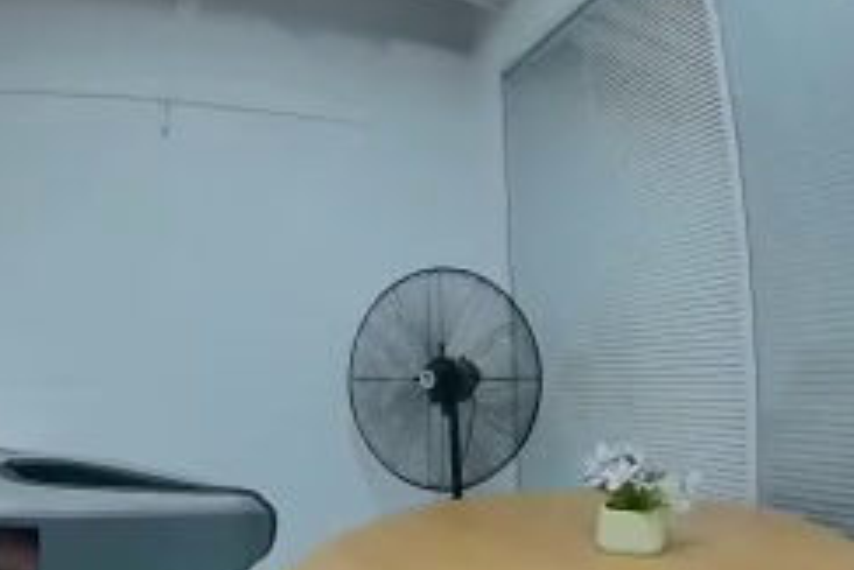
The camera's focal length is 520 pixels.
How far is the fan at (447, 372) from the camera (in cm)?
189.7
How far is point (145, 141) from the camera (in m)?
1.653
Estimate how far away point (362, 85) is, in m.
2.068
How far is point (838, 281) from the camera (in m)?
1.021
